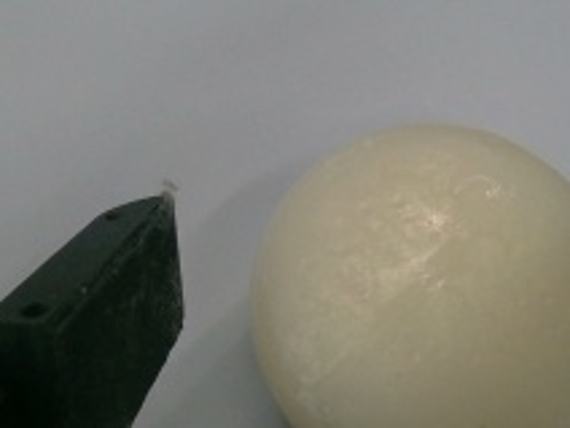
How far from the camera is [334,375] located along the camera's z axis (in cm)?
9.1

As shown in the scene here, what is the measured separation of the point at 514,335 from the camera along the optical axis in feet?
0.292

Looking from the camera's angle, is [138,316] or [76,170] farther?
[76,170]

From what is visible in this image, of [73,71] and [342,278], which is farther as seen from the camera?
[73,71]

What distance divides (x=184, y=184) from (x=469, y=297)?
0.080 meters

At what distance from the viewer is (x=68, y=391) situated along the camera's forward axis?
0.224ft

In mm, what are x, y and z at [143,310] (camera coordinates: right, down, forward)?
(-20, 14, 87)

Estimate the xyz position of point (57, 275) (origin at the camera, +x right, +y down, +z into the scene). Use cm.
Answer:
(-2.8, 0.8, 7.6)

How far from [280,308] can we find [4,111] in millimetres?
104

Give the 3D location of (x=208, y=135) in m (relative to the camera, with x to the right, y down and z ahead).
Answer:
(-0.019, -0.020, 0.152)

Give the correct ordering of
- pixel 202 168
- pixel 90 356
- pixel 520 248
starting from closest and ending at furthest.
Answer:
pixel 90 356, pixel 520 248, pixel 202 168

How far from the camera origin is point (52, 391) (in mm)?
67

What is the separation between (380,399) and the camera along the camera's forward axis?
0.089m

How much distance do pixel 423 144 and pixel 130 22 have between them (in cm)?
10.4

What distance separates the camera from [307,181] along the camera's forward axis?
11.1cm

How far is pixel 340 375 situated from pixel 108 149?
0.091m

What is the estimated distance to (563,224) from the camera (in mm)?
98

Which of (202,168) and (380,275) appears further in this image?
(202,168)

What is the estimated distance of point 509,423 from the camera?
0.087m

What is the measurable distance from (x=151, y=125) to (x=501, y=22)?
102 millimetres

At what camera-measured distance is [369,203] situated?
101 mm

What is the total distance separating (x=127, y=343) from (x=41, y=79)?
108 mm

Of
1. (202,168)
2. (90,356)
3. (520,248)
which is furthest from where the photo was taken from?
(202,168)
